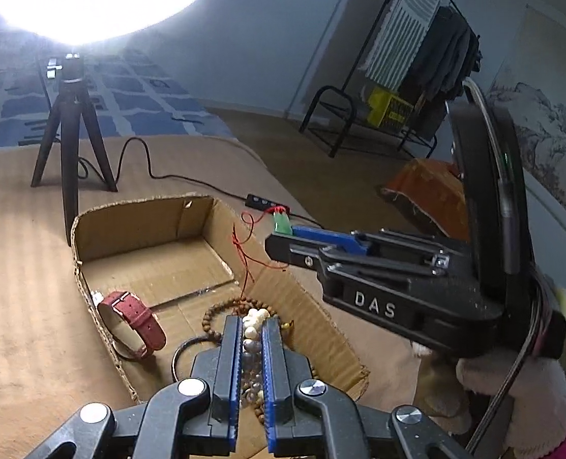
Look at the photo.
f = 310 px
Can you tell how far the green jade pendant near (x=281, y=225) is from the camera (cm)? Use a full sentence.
The distance from the camera to the green jade pendant near (x=281, y=225) is 21.4 centimetres.
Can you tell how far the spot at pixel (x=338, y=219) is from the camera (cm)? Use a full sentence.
The distance from the camera to the spot at pixel (x=338, y=219) is 130.6 centimetres.
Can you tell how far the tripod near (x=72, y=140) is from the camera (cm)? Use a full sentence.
The distance from the camera to the tripod near (x=72, y=140) is 25.9 centimetres.
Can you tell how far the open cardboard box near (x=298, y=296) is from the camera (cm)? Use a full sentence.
The distance from the camera to the open cardboard box near (x=298, y=296) is 29.2 centimetres.
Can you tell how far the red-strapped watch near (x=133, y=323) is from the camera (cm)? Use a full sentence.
The distance from the camera to the red-strapped watch near (x=133, y=323) is 19.3 centimetres.
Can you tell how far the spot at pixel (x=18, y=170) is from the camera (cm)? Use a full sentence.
The distance from the camera to the spot at pixel (x=18, y=170) is 32.3 centimetres.
